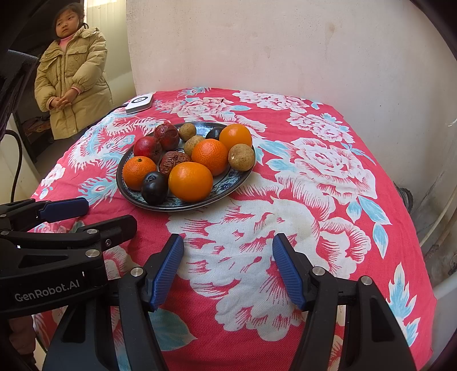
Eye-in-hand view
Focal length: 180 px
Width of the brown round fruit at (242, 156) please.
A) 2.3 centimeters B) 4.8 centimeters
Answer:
A) 2.3 centimeters
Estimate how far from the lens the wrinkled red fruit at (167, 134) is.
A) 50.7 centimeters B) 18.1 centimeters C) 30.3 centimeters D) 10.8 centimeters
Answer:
B) 18.1 centimeters
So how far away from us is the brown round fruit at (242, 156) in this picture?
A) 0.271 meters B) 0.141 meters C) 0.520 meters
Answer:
B) 0.141 meters
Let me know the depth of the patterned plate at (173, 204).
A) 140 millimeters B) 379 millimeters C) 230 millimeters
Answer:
A) 140 millimeters
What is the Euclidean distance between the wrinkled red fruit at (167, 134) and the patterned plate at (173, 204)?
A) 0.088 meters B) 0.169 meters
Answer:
A) 0.088 meters
